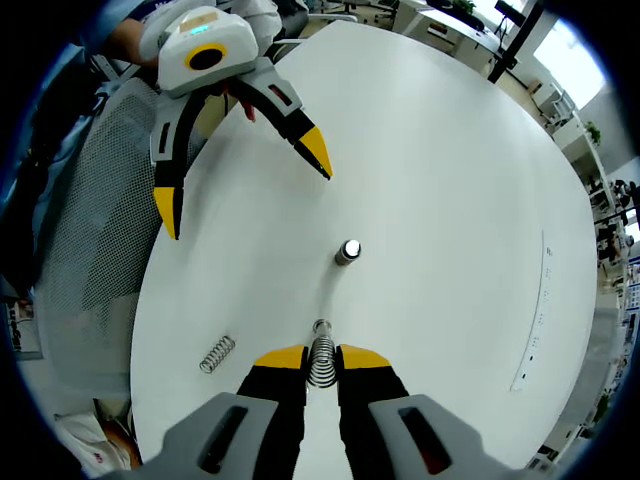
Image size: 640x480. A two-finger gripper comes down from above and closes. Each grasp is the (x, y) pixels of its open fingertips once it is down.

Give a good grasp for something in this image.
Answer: [[207, 345], [228, 363]]

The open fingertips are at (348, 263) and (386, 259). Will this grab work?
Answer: No

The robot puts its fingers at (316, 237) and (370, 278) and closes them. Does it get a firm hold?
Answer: Yes

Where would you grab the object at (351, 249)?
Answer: [[325, 255], [365, 254]]

